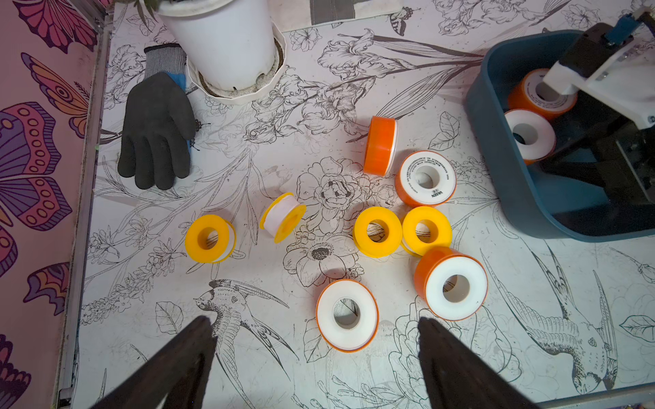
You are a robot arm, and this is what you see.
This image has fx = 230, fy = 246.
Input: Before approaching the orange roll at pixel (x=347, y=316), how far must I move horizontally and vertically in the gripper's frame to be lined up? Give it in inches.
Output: Go 1.5 inches to the right and 6.3 inches down.
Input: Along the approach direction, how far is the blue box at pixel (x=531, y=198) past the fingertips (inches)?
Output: 6.4 inches.
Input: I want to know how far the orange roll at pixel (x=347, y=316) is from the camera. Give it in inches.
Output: Around 11.2 inches.
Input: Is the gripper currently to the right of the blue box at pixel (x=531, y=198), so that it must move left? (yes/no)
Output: no
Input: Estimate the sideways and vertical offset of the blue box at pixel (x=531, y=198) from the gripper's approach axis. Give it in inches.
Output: The sideways and vertical offset from the gripper's axis to the blue box at pixel (x=531, y=198) is 9.3 inches to the right and 0.9 inches down.
